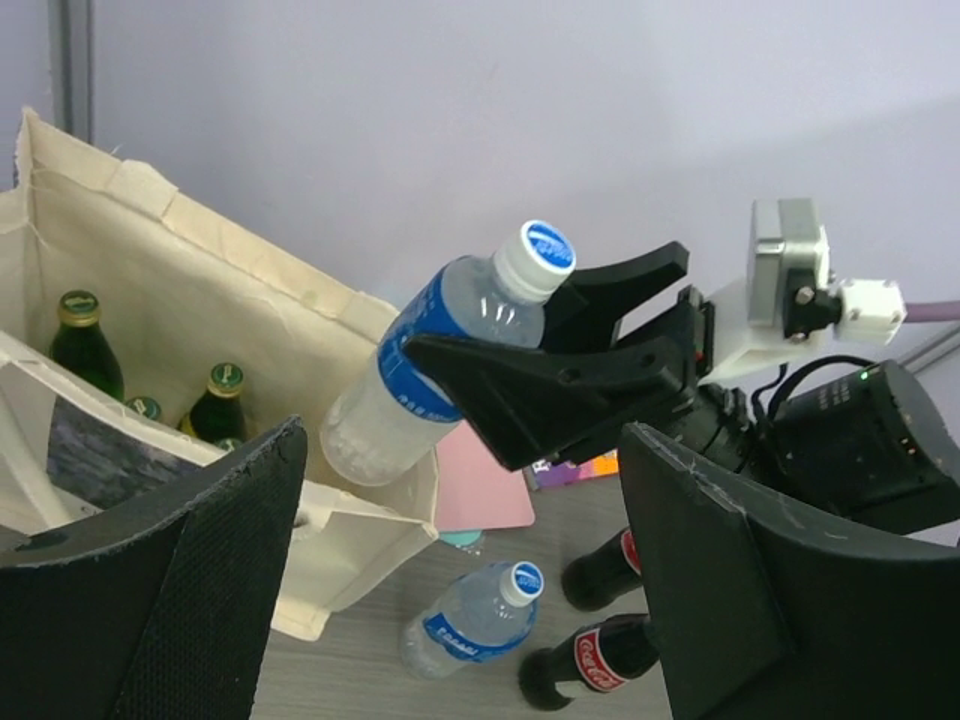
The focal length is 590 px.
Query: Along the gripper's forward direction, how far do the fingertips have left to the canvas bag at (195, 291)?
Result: 25.2 cm
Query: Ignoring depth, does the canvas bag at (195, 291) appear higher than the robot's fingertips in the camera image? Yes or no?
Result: yes
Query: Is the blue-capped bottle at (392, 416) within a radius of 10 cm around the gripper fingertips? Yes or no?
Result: no
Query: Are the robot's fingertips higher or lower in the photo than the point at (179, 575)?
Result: higher
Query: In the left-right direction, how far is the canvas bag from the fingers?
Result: 21.5 cm to the left
